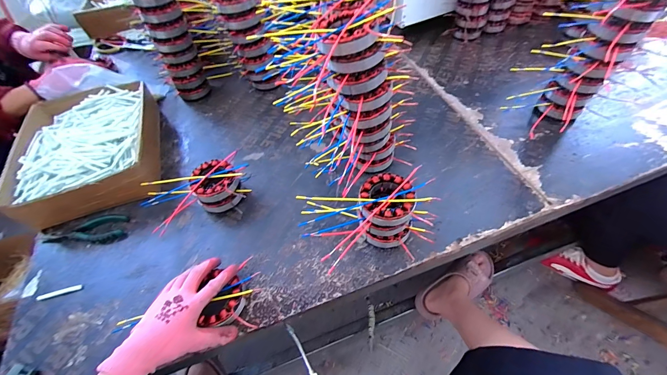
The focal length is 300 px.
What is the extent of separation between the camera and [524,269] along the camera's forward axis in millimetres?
975

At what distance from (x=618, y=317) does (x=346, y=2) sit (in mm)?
1055

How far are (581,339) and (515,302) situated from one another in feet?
0.59

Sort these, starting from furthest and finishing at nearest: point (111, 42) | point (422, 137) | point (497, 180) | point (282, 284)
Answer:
point (111, 42), point (422, 137), point (497, 180), point (282, 284)

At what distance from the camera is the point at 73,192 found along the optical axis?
1.762ft

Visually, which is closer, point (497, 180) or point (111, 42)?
point (497, 180)

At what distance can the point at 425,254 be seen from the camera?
1.624 feet

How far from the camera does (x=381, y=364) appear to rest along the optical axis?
883mm

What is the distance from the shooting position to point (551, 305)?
0.92m

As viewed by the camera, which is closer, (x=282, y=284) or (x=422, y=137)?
(x=282, y=284)

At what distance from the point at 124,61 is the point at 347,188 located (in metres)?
0.90

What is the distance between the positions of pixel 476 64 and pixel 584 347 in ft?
2.81

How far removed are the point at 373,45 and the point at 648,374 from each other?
44.45 inches

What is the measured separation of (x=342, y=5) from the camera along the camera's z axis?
1.432 feet

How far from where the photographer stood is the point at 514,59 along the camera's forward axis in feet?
2.63

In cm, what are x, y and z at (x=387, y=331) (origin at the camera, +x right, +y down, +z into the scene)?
(16.7, 45.1, 92.7)

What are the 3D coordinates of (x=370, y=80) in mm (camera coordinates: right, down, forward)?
(54, -155, 430)

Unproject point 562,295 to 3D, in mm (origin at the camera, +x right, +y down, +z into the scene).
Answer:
(720, 339, 932)

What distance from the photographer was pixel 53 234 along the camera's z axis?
1.849 ft

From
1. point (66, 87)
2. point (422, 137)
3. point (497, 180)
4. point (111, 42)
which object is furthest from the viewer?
point (111, 42)

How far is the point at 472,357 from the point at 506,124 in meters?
0.48

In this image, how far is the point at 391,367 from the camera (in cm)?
87.4
